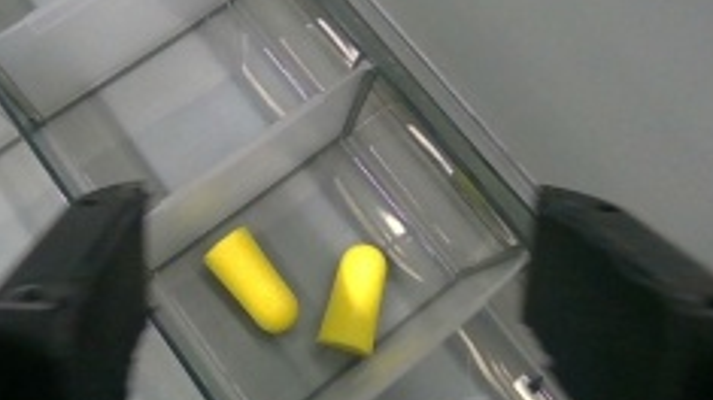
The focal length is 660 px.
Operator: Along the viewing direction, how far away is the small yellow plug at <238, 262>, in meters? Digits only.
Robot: 0.146
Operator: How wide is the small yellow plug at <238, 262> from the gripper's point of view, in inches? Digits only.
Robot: 0.4
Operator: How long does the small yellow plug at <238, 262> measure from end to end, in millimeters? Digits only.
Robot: 24
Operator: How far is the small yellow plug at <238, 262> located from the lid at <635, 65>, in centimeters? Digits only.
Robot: 12.2
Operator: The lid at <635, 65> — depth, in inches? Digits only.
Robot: 7.0
